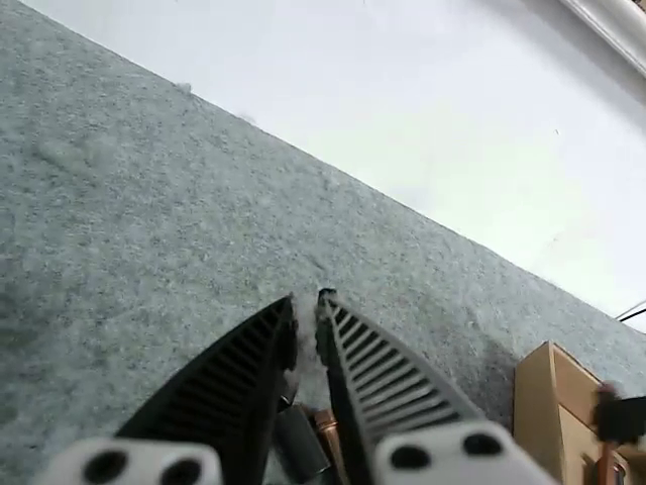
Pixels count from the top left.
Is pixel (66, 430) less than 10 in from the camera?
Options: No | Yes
Yes
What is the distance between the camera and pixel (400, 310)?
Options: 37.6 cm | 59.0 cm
37.6 cm
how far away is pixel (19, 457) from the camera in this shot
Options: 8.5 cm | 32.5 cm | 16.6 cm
16.6 cm
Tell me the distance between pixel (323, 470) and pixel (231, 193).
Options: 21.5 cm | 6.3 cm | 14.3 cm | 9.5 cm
21.5 cm
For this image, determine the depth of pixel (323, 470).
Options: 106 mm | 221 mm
221 mm
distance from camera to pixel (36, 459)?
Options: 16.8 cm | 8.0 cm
16.8 cm
